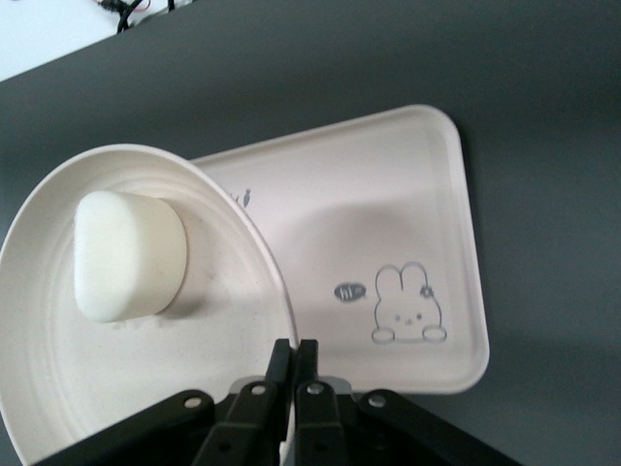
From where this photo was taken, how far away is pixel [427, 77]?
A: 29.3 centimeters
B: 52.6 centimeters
A
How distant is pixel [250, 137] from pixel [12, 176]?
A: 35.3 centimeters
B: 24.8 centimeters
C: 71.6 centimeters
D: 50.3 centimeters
A
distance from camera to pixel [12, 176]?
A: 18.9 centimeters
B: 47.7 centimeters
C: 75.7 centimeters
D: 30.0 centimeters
B
